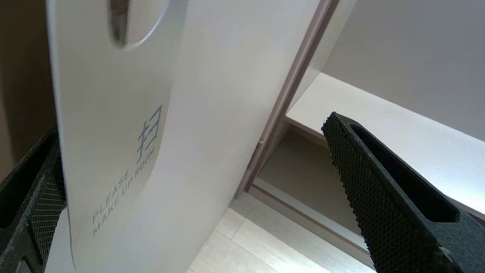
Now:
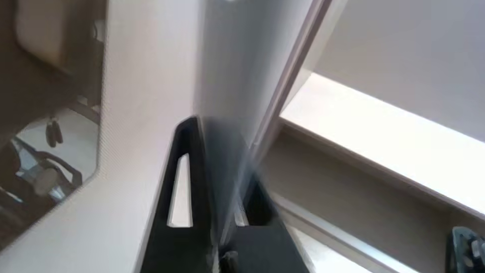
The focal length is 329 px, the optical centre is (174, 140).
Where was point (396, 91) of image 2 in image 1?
[402, 92]
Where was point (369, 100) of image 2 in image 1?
[375, 101]
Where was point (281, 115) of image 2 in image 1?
[287, 114]
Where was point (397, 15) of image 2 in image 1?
[405, 17]
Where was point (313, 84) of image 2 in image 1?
[320, 84]
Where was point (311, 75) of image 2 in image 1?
[319, 74]
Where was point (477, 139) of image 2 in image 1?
[483, 141]
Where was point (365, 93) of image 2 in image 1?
[371, 94]
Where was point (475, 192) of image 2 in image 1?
[477, 193]
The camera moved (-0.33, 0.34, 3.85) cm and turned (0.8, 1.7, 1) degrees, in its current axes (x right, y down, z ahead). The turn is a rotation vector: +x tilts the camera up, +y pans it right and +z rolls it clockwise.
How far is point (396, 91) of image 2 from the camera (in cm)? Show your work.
Match in image 1: (402, 92)
Lens distortion: small
Corrected for the turn = (402, 92) rotated by (-0.8, -1.7, -1) degrees = (387, 94)
Parallax in x = 387 - 396 = -9 px, too small to triangulate
Depth ~ 110.6 cm
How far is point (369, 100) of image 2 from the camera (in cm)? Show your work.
Match in image 1: (375, 101)
Lens distortion: small
Corrected for the turn = (375, 101) rotated by (-0.8, -1.7, -1) degrees = (361, 103)
Parallax in x = 361 - 369 = -8 px, too small to triangulate
Depth ~ 113.5 cm
